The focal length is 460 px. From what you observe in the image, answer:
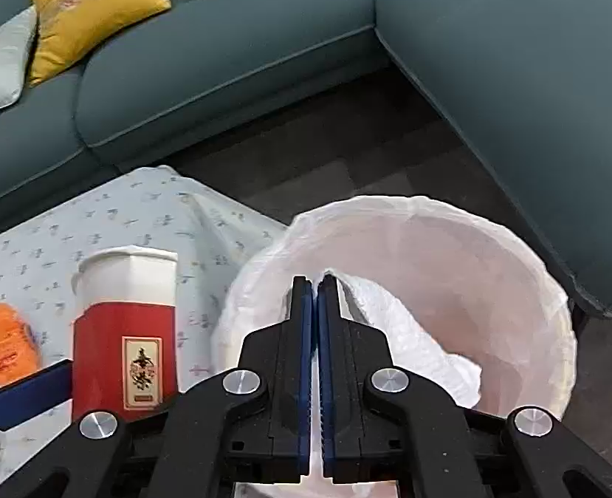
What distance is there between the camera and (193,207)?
491 mm

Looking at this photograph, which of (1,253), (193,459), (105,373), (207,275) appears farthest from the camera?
(1,253)

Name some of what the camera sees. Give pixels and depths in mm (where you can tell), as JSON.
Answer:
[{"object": "white-lined bin", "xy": [461, 222], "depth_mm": 348}, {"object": "white paper towel", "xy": [410, 332]}, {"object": "cup", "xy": [125, 332], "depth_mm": 154}, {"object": "teal corner sofa", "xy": [572, 52], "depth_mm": 498}]

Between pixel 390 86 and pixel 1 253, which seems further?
pixel 390 86

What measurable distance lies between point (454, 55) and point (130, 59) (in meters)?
0.67

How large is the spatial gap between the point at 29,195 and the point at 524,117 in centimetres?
99.8

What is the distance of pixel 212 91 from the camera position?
0.88 meters

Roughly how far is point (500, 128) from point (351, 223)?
0.972 ft

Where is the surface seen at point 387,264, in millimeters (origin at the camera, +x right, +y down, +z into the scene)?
(73, 15, 411)

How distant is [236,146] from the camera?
3.964 ft

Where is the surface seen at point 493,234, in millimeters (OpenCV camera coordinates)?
(143, -8, 332)

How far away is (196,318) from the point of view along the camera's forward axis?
1.290 ft

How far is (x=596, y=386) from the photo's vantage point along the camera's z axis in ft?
2.05

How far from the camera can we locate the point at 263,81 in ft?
2.94

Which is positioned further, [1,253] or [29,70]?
[29,70]

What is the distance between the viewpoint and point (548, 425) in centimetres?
6.6

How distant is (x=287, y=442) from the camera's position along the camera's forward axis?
0.07m

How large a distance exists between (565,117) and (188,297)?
1.499ft
